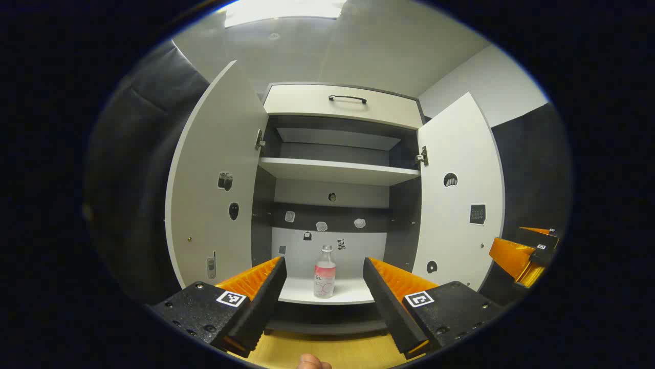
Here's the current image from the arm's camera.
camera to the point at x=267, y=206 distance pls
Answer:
22 inches
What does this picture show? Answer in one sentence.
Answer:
A fisheye view of an open white cabinet with a clear bottle standing inside it, seen between the two jaws of a gripper.
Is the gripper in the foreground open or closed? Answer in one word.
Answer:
Open
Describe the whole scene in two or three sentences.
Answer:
A white cabinet stands with both doors swung open, showing a shelf and a clear bottle with a pink and white label on the lower level. Small dark and light stickers or markers are scattered on the doors and the back panel, and a closed drawer with a dark handle is at the top. Black and orange gripper jaws reach in from the bottom of the round fisheye view.
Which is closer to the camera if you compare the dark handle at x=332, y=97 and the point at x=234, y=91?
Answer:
the point at x=234, y=91
